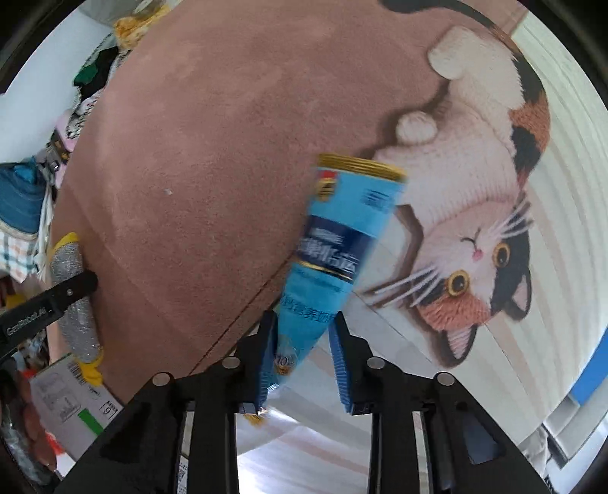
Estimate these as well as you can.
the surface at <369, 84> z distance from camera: 9.4 centimetres
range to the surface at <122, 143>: 11.3 centimetres
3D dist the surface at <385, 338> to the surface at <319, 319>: 4.7 centimetres
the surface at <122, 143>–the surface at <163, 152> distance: 4.6 centimetres
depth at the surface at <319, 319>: 10.1 centimetres
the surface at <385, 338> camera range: 12.0 centimetres
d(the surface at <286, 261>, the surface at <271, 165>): 4.9 centimetres
